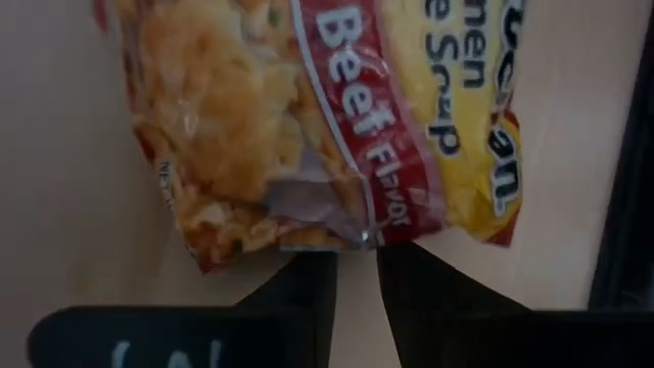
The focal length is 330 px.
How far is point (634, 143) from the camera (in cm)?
17.6
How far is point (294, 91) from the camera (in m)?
0.060
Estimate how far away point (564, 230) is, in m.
0.168
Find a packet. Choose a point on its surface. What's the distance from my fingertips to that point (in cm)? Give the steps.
Where the fingertips would meet: pixel (360, 244), depth ≈ 11.0 cm
Packet: pixel (325, 126), depth ≈ 6.2 cm
Forward = object depth − fingertip depth = 6.2 − 11.0 = -4.8 cm
Right of the fingertips ≈ -1.1 cm
Down from the fingertips ≈ -3.0 cm
Distance = √(forward² + right² + down²) = √((-4.8)² + (-1.1)² + (-3.0)²) = 5.8 cm
